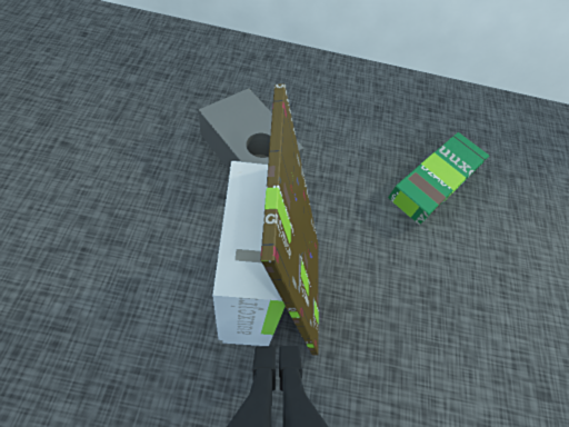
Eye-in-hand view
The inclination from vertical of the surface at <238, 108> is 90 degrees.
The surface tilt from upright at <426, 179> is 90 degrees.
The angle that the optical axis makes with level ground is 59 degrees.
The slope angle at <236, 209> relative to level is 0 degrees.
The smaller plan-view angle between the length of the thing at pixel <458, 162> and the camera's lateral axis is 43 degrees.
